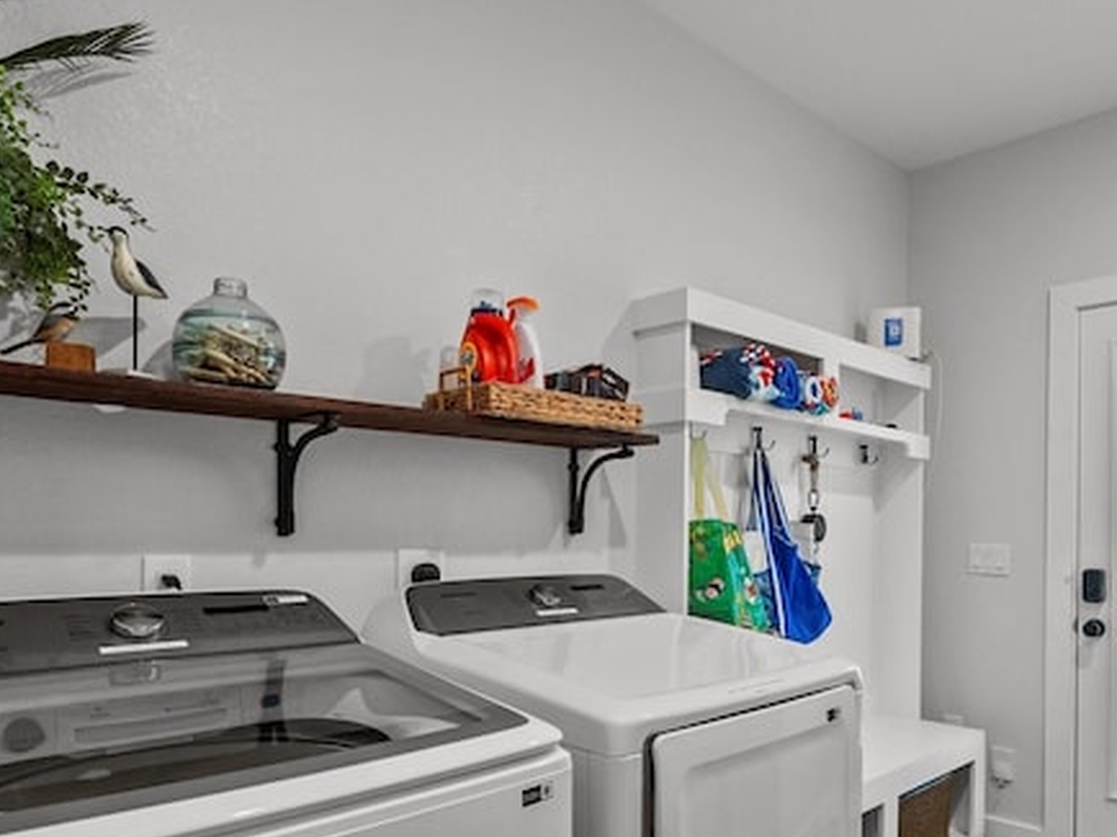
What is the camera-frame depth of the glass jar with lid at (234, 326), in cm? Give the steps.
Opposite edges: (169, 345), (286, 345)
Actual size across the line of sight ≈ 19.4 cm
Size in the image = 286 - 169 = 117 px
Focal length ≈ 880 px
Distance from the camera = focal length * actual size / size in the image = 880 * 19.4 / 117 = 145.9 cm
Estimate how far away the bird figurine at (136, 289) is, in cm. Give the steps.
Opposite edges: (110, 229), (139, 370)
Actual size across the line of sight ≈ 22.8 cm
Size in the image = sqrt((139 - 110)^2 + (370 - 229)^2) = 144 px
Distance from the camera = focal length * actual size / size in the image = 880 * 22.8 / 144 = 139.3 cm
